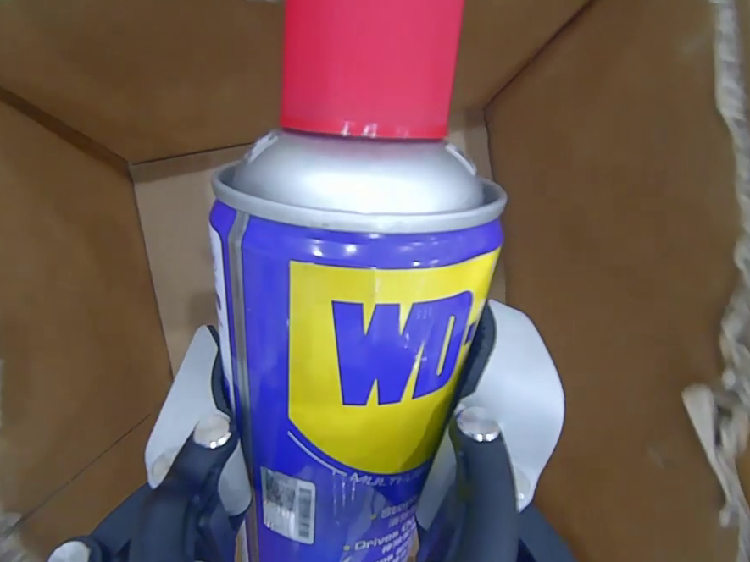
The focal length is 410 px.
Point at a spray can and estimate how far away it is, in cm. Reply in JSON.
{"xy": [355, 235], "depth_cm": 6.6}
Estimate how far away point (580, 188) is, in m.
0.165
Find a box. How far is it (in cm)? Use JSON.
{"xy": [39, 90], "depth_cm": 14.2}
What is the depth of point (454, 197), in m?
0.072
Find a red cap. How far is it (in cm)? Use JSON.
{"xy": [374, 19], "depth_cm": 6.3}
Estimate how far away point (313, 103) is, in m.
0.071
